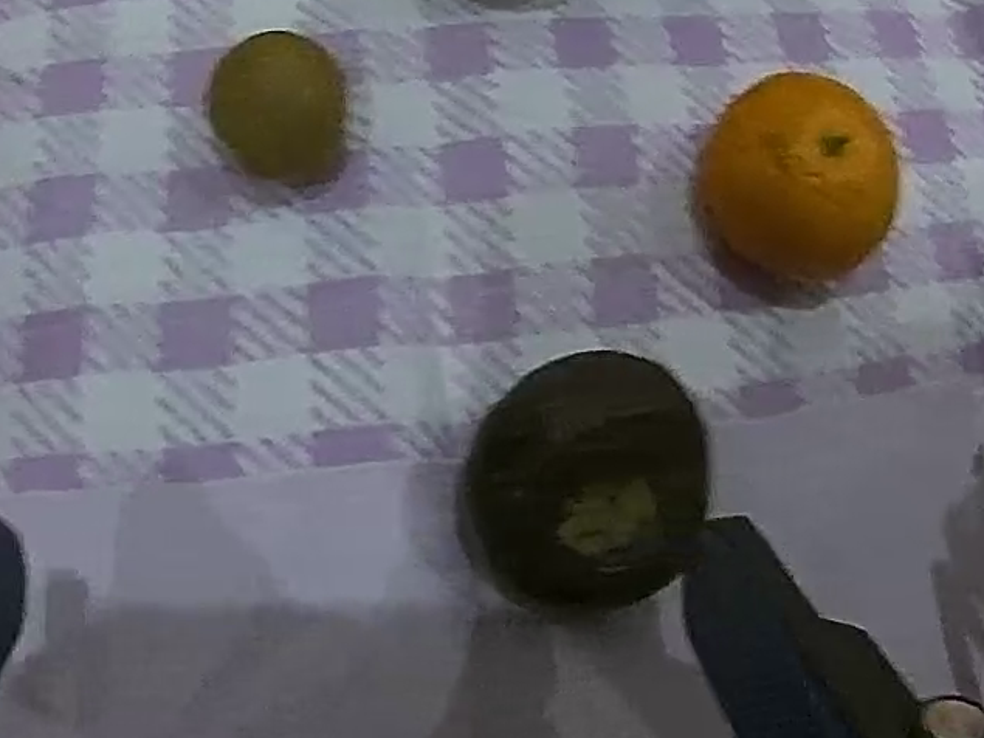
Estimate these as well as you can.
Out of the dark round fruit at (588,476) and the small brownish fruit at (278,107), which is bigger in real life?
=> The dark round fruit.
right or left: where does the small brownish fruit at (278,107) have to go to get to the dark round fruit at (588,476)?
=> Right.
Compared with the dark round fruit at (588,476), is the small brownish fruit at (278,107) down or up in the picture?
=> Up.
